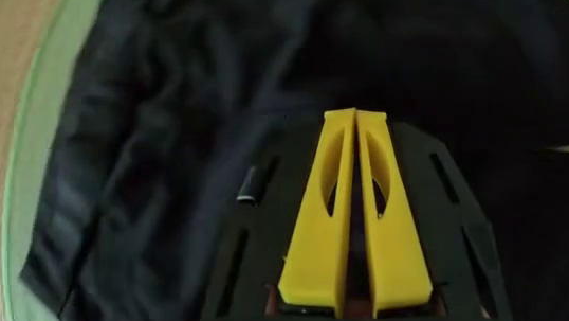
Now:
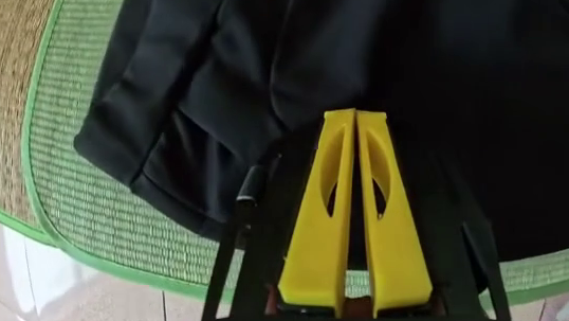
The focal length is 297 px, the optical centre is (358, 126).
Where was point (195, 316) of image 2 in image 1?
out of view
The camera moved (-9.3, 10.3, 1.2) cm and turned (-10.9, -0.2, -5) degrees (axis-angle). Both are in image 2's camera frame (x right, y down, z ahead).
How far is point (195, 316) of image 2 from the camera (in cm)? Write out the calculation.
In image 1: out of view, so can't triangulate
Depth ≈ 67.9 cm
